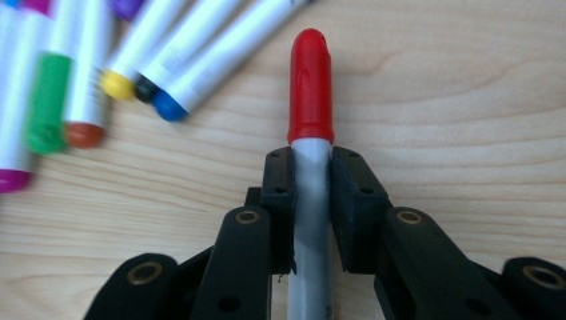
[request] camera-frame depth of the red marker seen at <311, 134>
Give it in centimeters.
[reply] I'd estimate 9.6 cm.
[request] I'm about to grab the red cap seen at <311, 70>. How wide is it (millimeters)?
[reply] Just about 14 mm.
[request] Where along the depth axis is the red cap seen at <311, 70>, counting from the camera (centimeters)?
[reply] 9.9 cm.
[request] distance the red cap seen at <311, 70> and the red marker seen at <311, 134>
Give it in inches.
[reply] About 0.9 in, straight-line.
